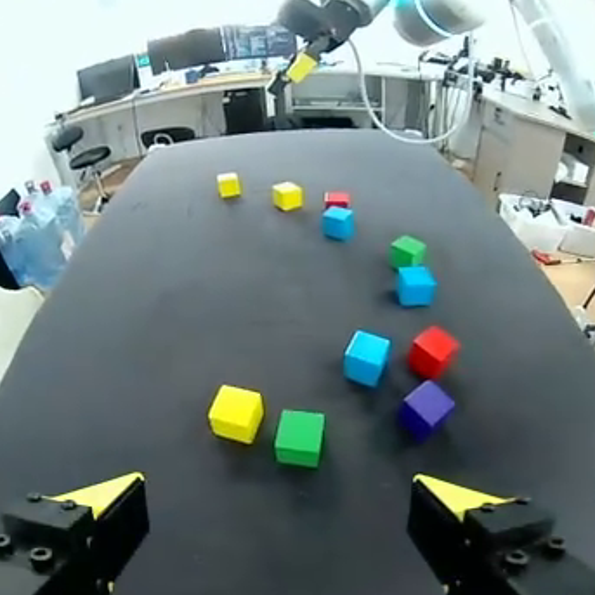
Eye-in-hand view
- To slide the green cube at (300, 427) until it touches the purple cube at (424, 410), which way, right or left, must the green cube at (300, 427) be pushed as seen in the image?
- right
- Scanning the image from right to left, is the blue cube at (366, 353) passed before the yellow cube at (235, 413)?
- yes
- Does dragging the purple cube at (424, 410) leftward take it away from the middle of the image?
- no
- Suppose the red cube at (436, 347) was accidentally set down in the yellow cube at (235, 413)'s spot. To return it, should it go right or left in this view?
- right
- If this image were shown on a transparent display and viewed from its back, is the green cube at (300, 427) to the left or right of the red cube at (436, 347)?
- right
